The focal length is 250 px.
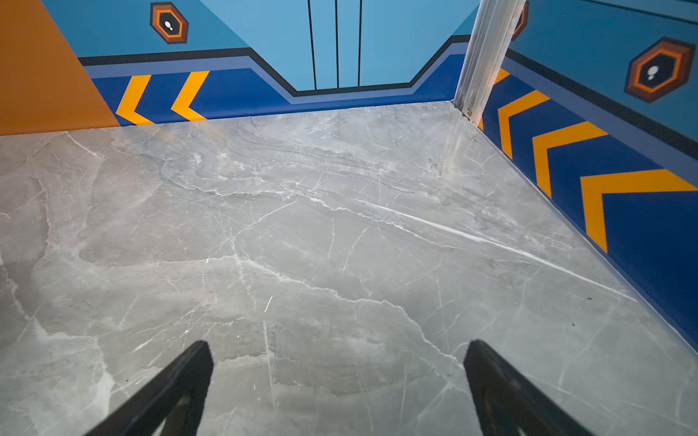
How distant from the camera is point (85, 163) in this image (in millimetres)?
304

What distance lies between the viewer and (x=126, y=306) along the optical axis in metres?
0.189

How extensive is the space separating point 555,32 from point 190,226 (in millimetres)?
454

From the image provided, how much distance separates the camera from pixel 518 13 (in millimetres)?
340

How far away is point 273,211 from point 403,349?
0.542ft

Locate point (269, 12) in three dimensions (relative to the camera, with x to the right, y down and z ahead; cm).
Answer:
(-10.8, -26.1, 33.1)

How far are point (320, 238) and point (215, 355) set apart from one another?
0.113m

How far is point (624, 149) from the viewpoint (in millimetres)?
249

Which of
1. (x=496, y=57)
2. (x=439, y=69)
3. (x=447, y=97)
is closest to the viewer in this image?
(x=496, y=57)

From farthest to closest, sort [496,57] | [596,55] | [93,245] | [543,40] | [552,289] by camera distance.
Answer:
1. [496,57]
2. [543,40]
3. [596,55]
4. [93,245]
5. [552,289]

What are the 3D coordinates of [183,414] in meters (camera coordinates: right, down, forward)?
(-0.053, 0.059, 0.081)

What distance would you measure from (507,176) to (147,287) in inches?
14.45

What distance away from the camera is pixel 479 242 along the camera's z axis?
9.06 inches

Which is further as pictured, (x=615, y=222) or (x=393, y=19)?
(x=393, y=19)

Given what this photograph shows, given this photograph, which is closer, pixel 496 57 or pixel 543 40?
pixel 543 40

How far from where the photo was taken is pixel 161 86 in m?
0.370

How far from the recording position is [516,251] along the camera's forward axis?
225 mm

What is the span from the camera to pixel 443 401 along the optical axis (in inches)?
6.10

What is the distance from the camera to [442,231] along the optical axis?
0.781 ft

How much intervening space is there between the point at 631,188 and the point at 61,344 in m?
0.492

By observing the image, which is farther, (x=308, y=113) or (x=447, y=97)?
(x=447, y=97)

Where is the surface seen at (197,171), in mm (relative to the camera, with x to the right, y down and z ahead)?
(-181, -52, 295)

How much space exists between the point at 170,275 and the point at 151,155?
0.634 ft
